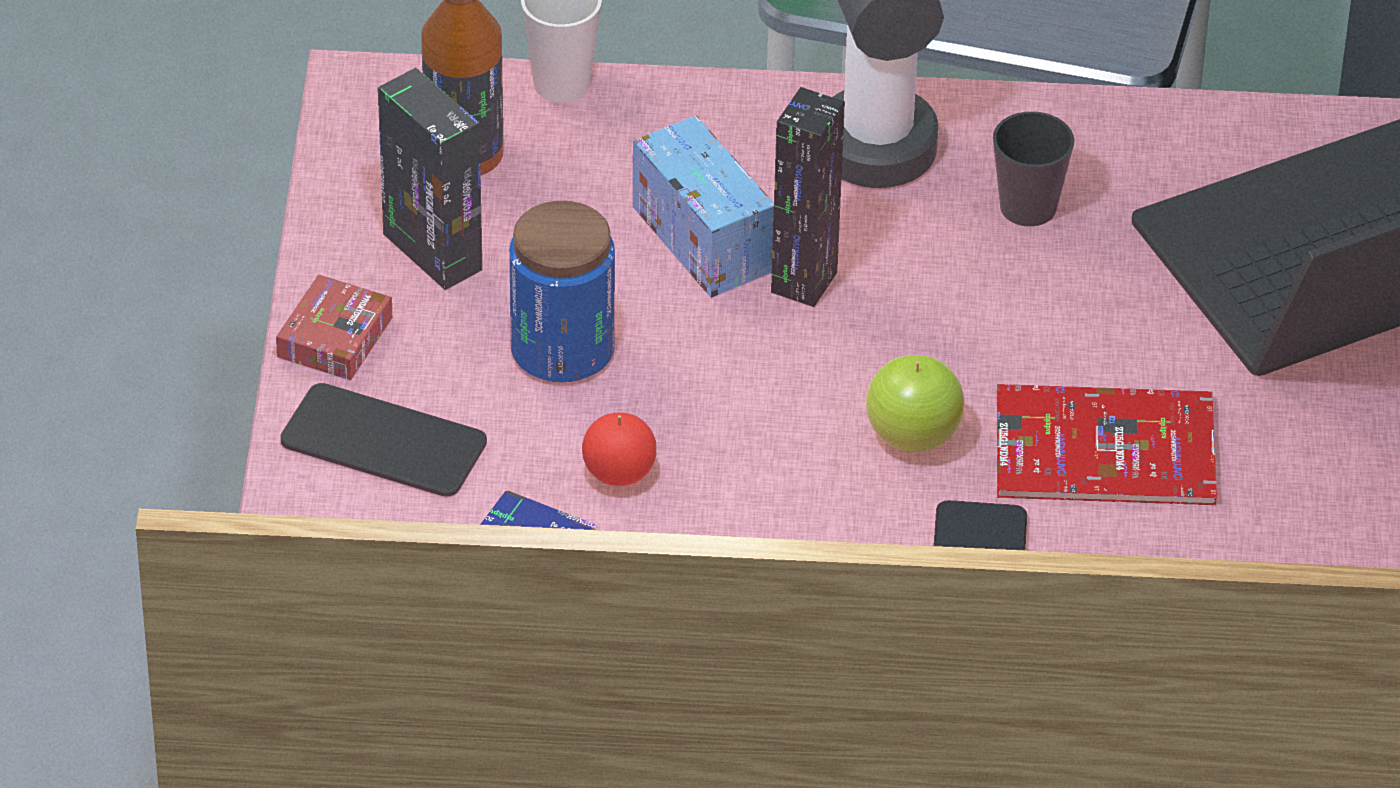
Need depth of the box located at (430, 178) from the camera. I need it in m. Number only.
4.59
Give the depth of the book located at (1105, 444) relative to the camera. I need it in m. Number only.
4.54
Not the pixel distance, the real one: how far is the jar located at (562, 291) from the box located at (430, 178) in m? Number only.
0.17
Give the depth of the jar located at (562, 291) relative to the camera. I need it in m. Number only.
4.51
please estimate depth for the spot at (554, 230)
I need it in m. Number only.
4.52
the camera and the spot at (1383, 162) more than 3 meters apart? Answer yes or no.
yes
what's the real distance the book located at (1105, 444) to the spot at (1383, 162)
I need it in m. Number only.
0.43
